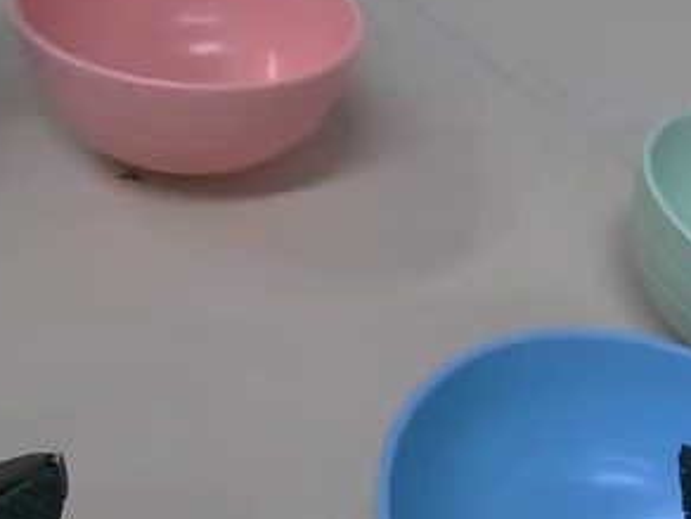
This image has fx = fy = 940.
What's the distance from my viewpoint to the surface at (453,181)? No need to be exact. I'd estimate 406 millimetres.
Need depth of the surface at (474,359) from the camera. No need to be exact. Close to 248 millimetres.
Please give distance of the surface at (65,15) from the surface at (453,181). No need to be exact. Roughly 172 millimetres.
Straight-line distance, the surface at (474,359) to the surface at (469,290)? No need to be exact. They're about 108 millimetres apart.
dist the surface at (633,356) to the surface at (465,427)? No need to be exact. About 52 millimetres.
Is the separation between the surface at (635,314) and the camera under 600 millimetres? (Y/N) Y
